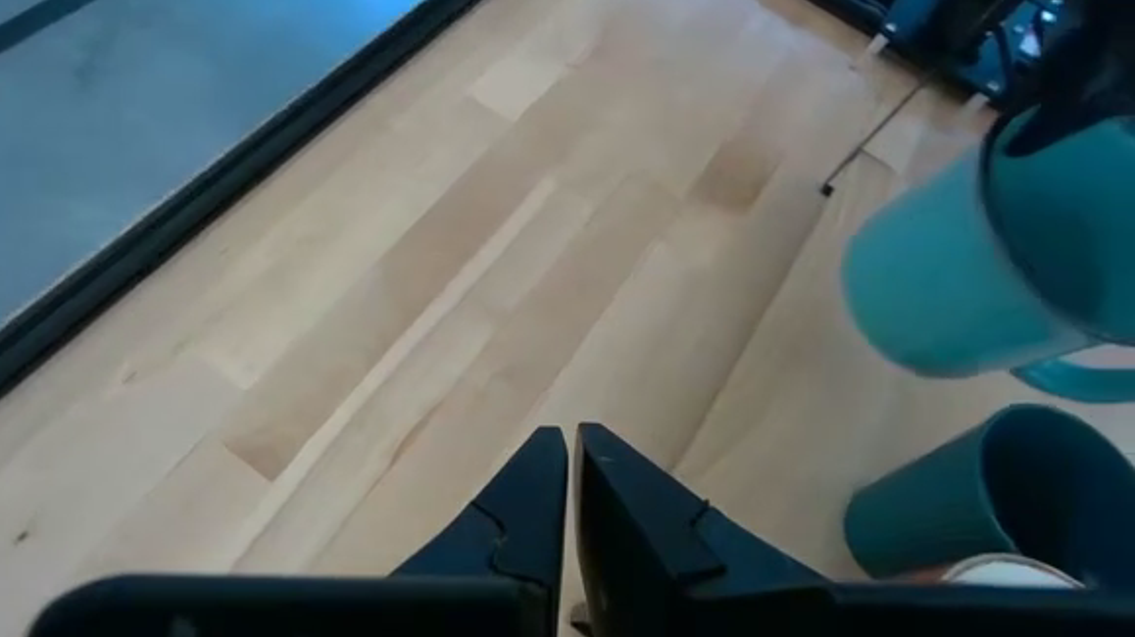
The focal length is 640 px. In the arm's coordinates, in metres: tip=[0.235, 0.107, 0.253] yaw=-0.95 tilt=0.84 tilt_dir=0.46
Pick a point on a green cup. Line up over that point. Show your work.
Green cup: pixel (1020, 490)
Where the gripper would land: (448, 605)
Gap right in the picture ≈ 0.262 m
Gap up in the picture ≈ 0.043 m
Picture right, in the arm's axes = (cos(yaw), sin(yaw)) = (cos(-0.95), sin(-0.95)) = (0.582, -0.813)
Picture up, in the arm's axes = (-sin(yaw), cos(yaw)) = (0.813, 0.582)
Move = gap right × picture right + gap up × picture up = 0.262 × (0.582, -0.813) + 0.043 × (0.813, 0.582) = (0.187, -0.188) m
Goal = tip + move = (0.235, 0.107) + (0.187, -0.188) = (0.422, -0.081) m
Length of the move = √(0.187² + (-0.188)²) = 0.265 m
Lined up already (within 0.02 m)? 0.265 ≥ 0.02, so no
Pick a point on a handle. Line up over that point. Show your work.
Handle: pixel (1088, 385)
Where the gripper would land: (448, 605)
Gap right in the picture ≈ 0.287 m
Gap up in the picture ≈ 0.086 m
Picture right, in the arm's axes = (cos(yaw), sin(yaw)) = (cos(-0.95), sin(-0.95)) = (0.582, -0.813)
Picture up, in the arm's axes = (-sin(yaw), cos(yaw)) = (0.813, 0.582)
Move = gap right × picture right + gap up × picture up = 0.287 × (0.582, -0.813) + 0.086 × (0.813, 0.582) = (0.237, -0.183) m
Goal = tip + move = (0.235, 0.107) + (0.237, -0.183) = (0.472, -0.076) m
Length of the move = √(0.237² + (-0.183)²) = 0.299 m
Lined up already (within 0.02 m)? 0.299 ≥ 0.02, so no
